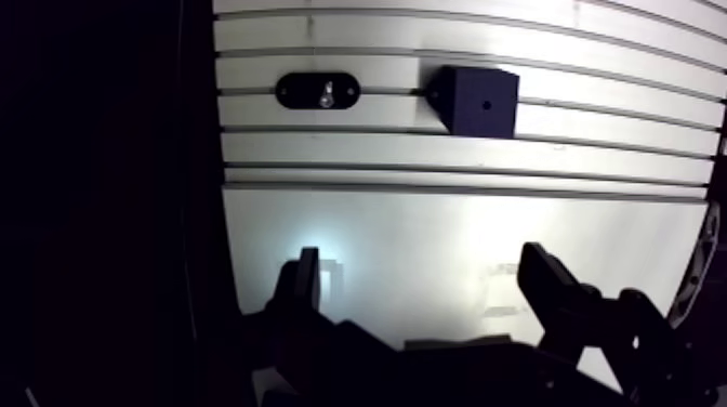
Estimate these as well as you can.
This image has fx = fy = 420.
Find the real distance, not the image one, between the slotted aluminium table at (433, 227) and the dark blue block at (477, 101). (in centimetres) 19.6 cm
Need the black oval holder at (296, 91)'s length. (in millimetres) 105 mm
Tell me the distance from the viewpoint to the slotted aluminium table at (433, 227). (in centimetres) 56.1 cm
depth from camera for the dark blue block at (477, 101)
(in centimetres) 43.1 cm
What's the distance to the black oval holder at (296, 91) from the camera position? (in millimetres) 489 mm
